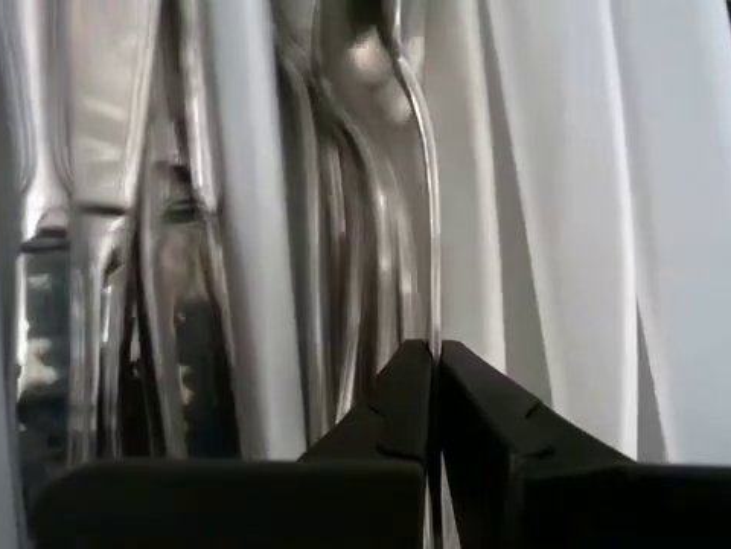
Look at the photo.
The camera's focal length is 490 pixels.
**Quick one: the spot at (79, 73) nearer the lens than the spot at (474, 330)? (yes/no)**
Yes.

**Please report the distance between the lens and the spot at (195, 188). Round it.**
12 cm.

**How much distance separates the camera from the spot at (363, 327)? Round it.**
It's roughly 13 cm from the lens.

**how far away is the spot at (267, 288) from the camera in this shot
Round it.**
12 cm, roughly.

